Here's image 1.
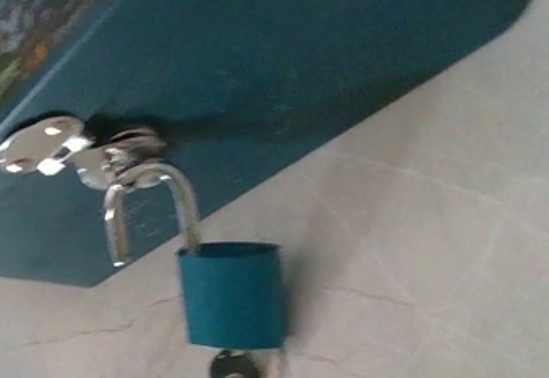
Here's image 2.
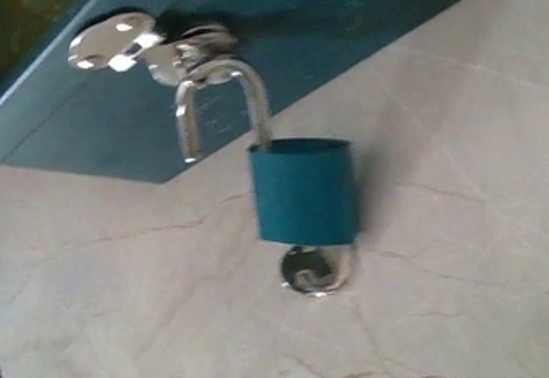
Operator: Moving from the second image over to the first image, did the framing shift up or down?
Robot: Up.
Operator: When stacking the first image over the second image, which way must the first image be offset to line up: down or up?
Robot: Up.
